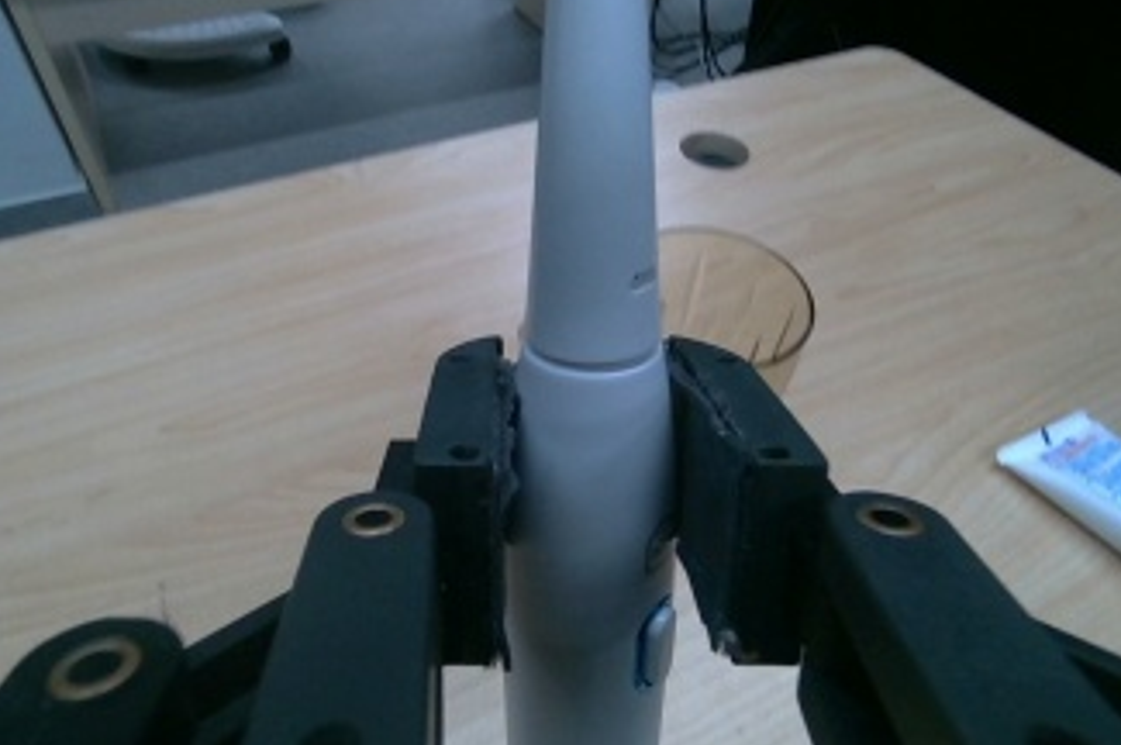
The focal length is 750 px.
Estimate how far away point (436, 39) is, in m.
1.840
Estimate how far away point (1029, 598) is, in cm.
30.3
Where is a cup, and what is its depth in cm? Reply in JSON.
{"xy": [732, 291], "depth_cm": 31.0}
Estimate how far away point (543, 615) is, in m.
0.098
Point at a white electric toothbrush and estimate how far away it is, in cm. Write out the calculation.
Location: (591, 550)
Edge pixels: (519, 358), (663, 358)
Size in pixels = 663 − 519 = 144 px
True size ≈ 1.8 cm
Depth = focal length × true size / size in pixels = 750 × 1.8 / 144 = 9.4 cm
